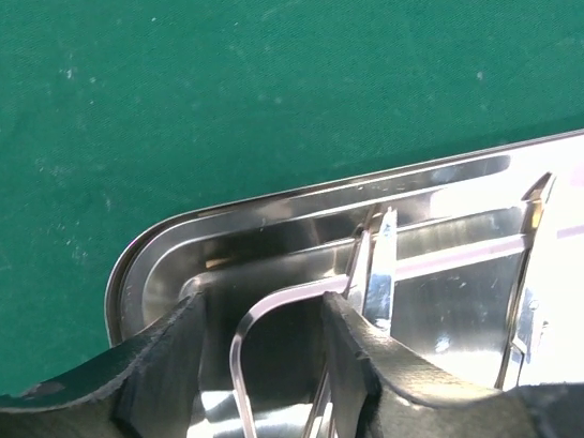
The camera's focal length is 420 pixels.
**Question:** camera to the spot at pixel [330, 275] distance pls
(Unit: centimetres) Reply in plain English.
**Answer:** Maybe 15.2 centimeters.

**Question:** I'm checking: the silver instrument at [379, 275] further than 11 centimeters from the camera?
**Answer:** yes

**Question:** How far back from the lens is the spot at pixel [461, 348]? (Unit: centimetres) Reply in plain English.
**Answer:** Roughly 15.6 centimeters from the viewpoint.

**Question:** I need the actual distance from the silver instrument at [379, 275] to the spot at pixel [162, 73], not the on-screen one. (Unit: centimetres) Reply in plain English.
**Answer:** I'd say 10.7 centimeters.

**Question:** Let me check the distance from the spot at pixel [405, 73] to the spot at pixel [435, 322]. (Unit: centimetres) Reply in plain English.
**Answer:** Looks like 9.4 centimeters.

**Question:** What is the distance between the camera and the spot at pixel [322, 211]? (Unit: centimetres) Reply in plain English.
**Answer:** About 15.1 centimeters.

**Question:** Please report the distance between the lens and the spot at pixel [258, 217]. (Unit: centimetres) Reply in plain English.
**Answer:** Around 14.9 centimeters.

